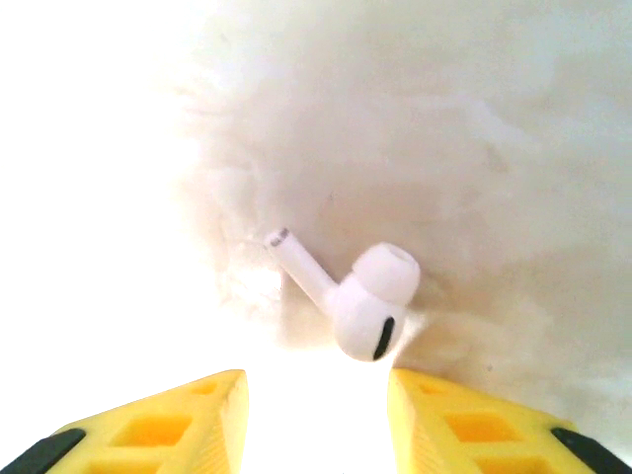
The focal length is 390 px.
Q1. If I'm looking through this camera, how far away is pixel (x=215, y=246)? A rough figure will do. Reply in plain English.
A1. It's 94 millimetres away.

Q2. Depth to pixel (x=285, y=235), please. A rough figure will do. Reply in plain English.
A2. Approximately 86 millimetres.

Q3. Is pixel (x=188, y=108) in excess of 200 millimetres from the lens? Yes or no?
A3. no

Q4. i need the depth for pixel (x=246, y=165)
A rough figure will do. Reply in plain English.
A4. Looks like 83 millimetres.

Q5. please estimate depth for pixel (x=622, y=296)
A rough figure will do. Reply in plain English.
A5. I'd say 68 millimetres.

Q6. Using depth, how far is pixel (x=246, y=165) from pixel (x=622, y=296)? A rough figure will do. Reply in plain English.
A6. About 75 millimetres apart.

